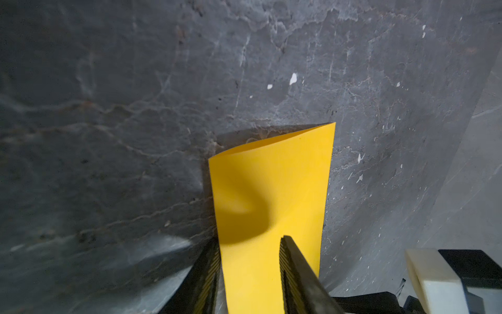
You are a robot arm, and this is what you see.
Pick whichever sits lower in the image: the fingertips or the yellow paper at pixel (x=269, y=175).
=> The fingertips
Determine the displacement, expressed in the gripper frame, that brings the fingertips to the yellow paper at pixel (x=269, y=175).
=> Right 12 mm, up 31 mm, forward 21 mm
